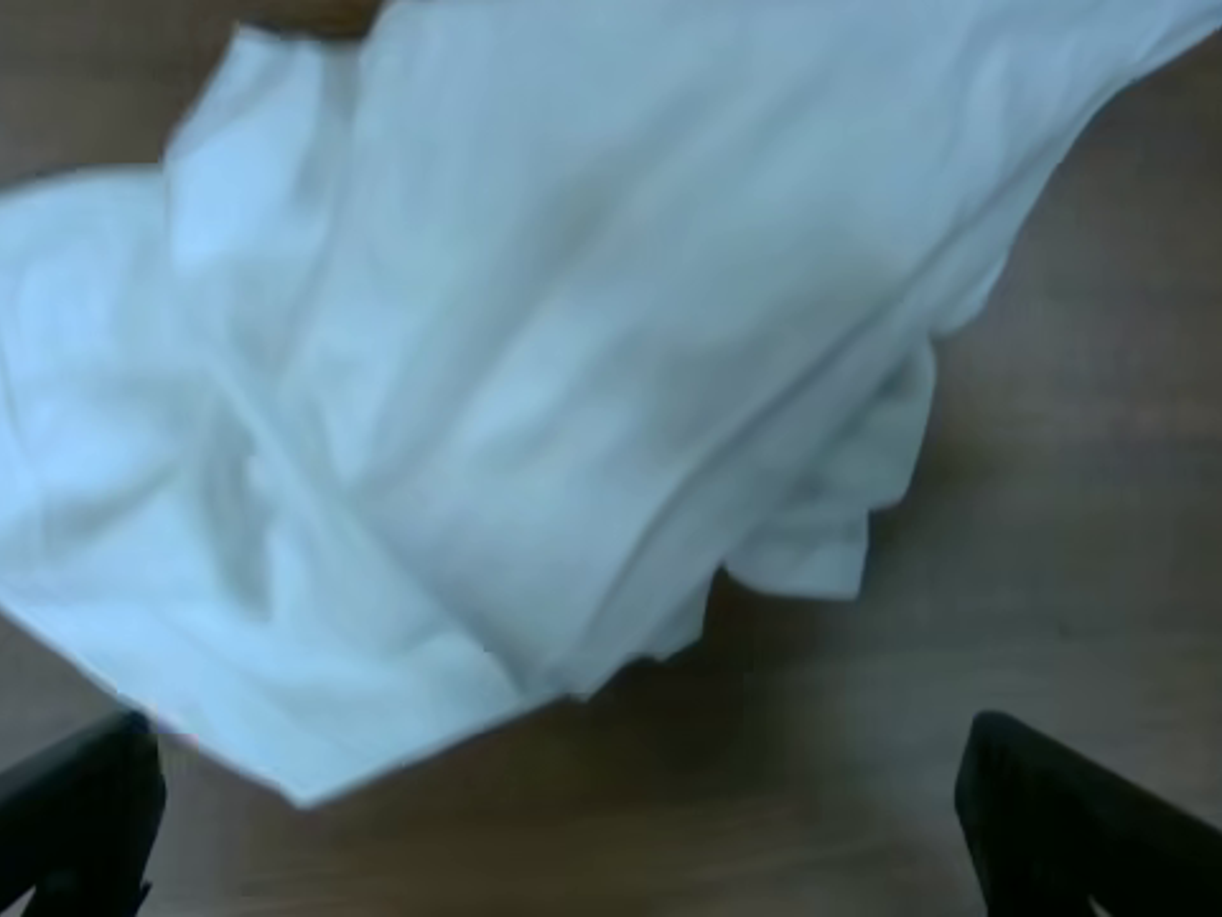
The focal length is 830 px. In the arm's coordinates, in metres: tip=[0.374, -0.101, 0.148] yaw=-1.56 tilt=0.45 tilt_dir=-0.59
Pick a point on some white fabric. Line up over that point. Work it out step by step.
White fabric: pixel (380, 383)
Spot straight below the gripper: (429, 536)
Offset right in the image ≈ -0.013 m
Offset up in the image ≈ 0.042 m
Image right, in the arm's axes = (cos(yaw), sin(yaw)) = (cos(-1.56), sin(-1.56)) = (0.011, -1.000)
Image up, in the arm's axes = (-sin(yaw), cos(yaw)) = (1.000, 0.011)
Move = offset right * image right + offset up * image up = -0.013 * (0.011, -1.000) + 0.042 * (1.000, 0.011) = (0.042, 0.013) m
Target = tip + move = (0.374, -0.101) + (0.042, 0.013) = (0.416, -0.088) m
Distance to move = sqrt(0.042^2 + 0.013^2) = 0.044 m
Lined up before moving (within 0.02 m)? 0.044 >= 0.02, so no
